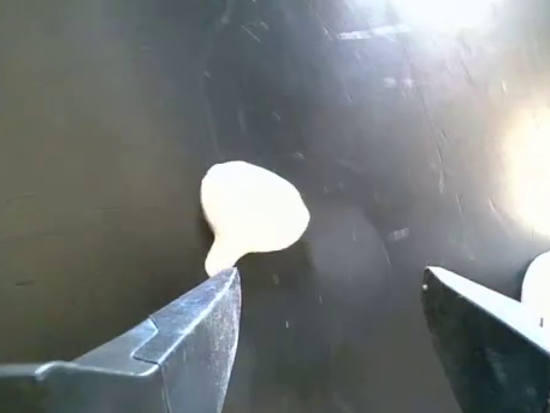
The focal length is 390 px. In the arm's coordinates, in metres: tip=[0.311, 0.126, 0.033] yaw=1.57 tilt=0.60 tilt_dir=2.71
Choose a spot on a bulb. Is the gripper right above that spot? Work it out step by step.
Bulb: at (253, 213)
Going straight down, the gripper lands at: (298, 285)
Offset right in the image ≈ -0.020 m
Offset up in the image ≈ 0.026 m
Image right, in the arm's axes = (cos(yaw), sin(yaw)) = (cos(1.57), sin(1.57)) = (0.001, 1.000)
Image up, in the arm's axes = (-sin(yaw), cos(yaw)) = (-1.000, 0.001)
Move = offset right · image right + offset up · image up = -0.020 · (0.001, 1.000) + 0.026 · (-1.000, 0.001) = (-0.026, -0.020) m
Target = tip + move = (0.311, 0.126) + (-0.026, -0.020) = (0.285, 0.106) m
Length of the move = √((-0.026)² + (-0.020)²) = 0.033 m
Lined up (within 0.02 m)? 0.033 ≥ 0.02, so no
